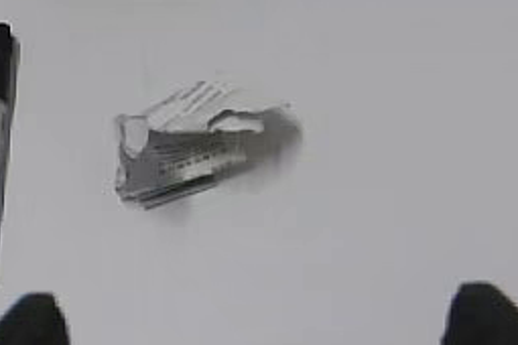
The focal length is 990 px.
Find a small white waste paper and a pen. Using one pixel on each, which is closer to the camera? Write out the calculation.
Small white waste paper: pixel (198, 134), depth ≈ 40.8 cm
Pen: pixel (1, 57), depth ≈ 45.3 cm
Comparison: 40.8 < 45.3
Closer: small white waste paper
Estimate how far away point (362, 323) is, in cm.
37.0
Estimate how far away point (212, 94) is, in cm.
41.9
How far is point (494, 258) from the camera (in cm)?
38.3
